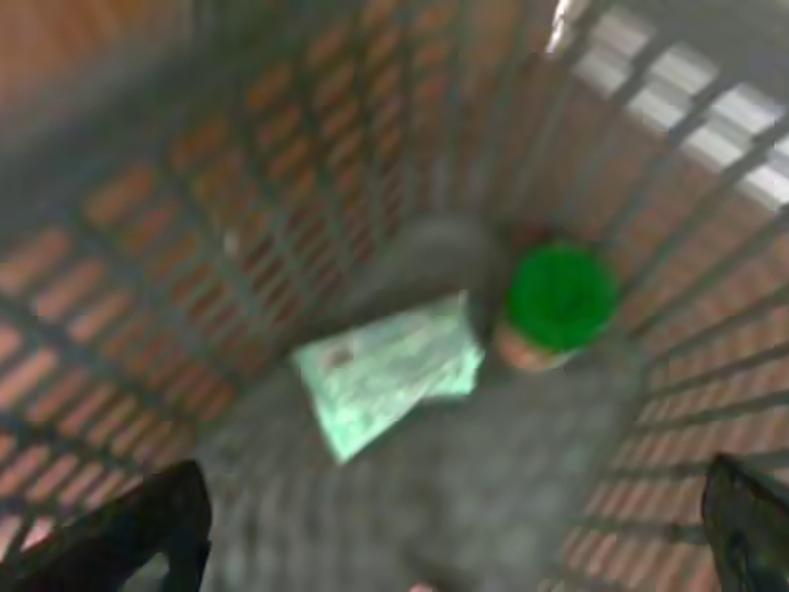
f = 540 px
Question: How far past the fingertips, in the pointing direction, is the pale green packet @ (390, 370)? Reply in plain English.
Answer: I'd say 23 centimetres.

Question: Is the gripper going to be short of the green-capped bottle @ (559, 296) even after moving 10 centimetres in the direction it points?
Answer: Yes.

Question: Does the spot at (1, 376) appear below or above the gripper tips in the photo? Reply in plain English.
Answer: In the photo, the spot at (1, 376) is above the gripper tips.

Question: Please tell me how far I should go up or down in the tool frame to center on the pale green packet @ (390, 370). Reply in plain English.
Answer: The TCP, moving up or down in the gripper's frame to center on the pale green packet @ (390, 370), needs to go 13 centimetres down.

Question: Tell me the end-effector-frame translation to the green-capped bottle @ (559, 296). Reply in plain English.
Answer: It's 7 centimetres right, 8 centimetres down and 25 centimetres forward in the gripper's frame.

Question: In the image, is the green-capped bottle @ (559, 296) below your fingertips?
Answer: No.

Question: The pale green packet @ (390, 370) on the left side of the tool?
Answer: Yes.

